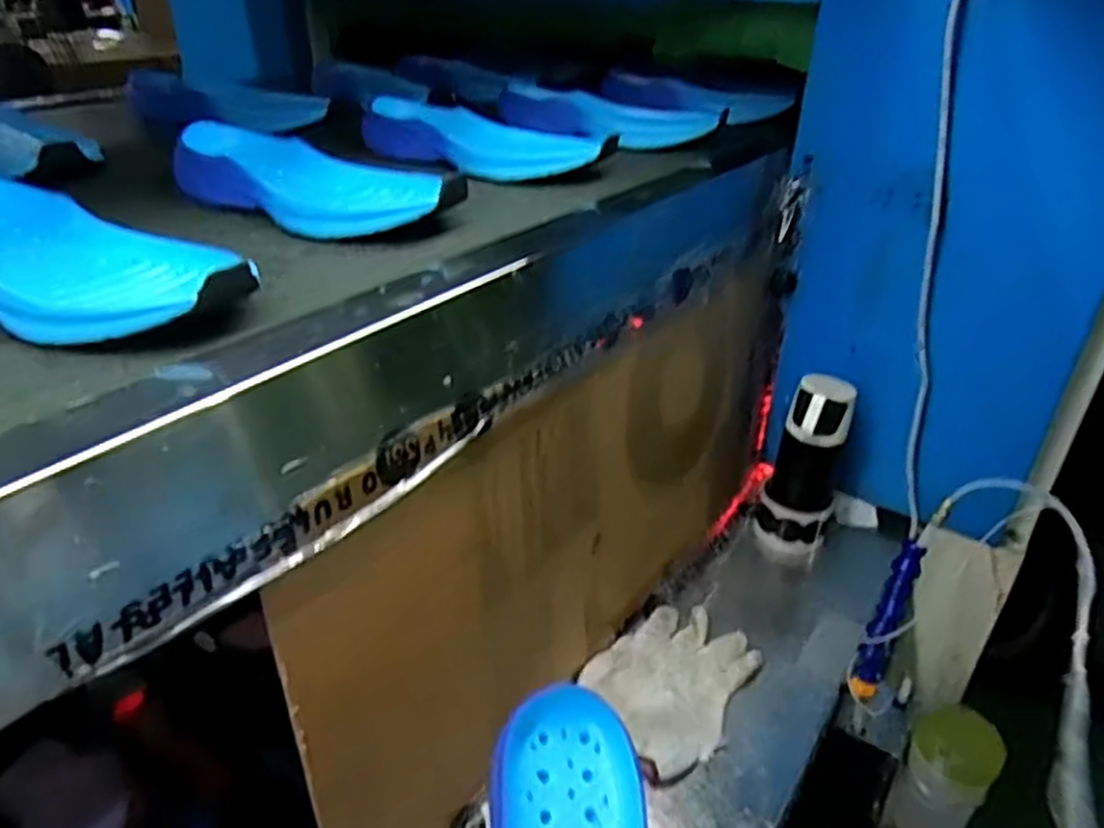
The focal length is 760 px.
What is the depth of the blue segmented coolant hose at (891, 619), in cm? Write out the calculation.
Opposite edges: (920, 542), (855, 699)
Real span: about 15.7 cm
Span in pixels = sqrt((920 - 855)^2 + (699 - 542)^2) = 170 px
Distance = focal length * real span / span in pixels = 760 * 15.7 / 170 = 70.2 cm
